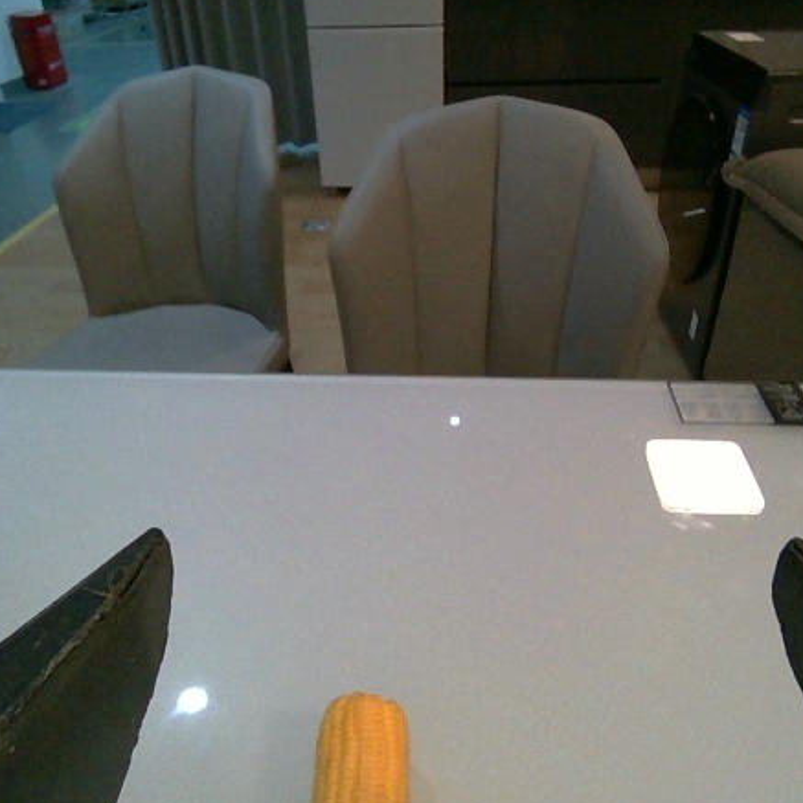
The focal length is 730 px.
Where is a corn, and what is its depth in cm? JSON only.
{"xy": [361, 774], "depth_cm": 35.0}
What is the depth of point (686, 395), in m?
0.774
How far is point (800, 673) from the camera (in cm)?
9.6
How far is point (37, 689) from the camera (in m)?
0.070
